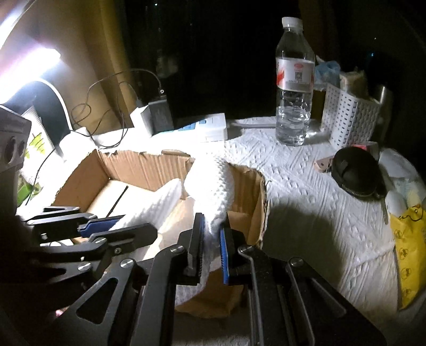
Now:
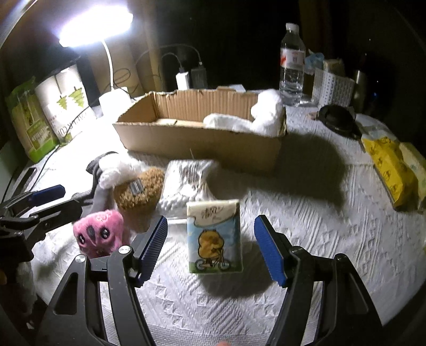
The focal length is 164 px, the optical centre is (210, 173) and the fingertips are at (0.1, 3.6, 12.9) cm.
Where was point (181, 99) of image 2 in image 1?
[124, 161]
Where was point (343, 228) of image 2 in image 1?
out of view
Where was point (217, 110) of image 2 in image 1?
[169, 180]
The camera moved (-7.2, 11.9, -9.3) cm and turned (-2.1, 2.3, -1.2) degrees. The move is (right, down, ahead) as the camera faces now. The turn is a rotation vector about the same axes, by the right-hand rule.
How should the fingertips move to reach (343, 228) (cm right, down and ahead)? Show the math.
In image 1: out of view, so can't triangulate
Estimated depth ≈ 14.3 cm
Right of the camera ≈ 16.2 cm
Down from the camera ≈ 6.6 cm
Offset = (right, down, depth) - fingertips = (16.2, 6.6, 14.3) - (0.1, 3.6, 12.9) = (16.1, 3.0, 1.4) cm
Is that point where the fingertips would close? no
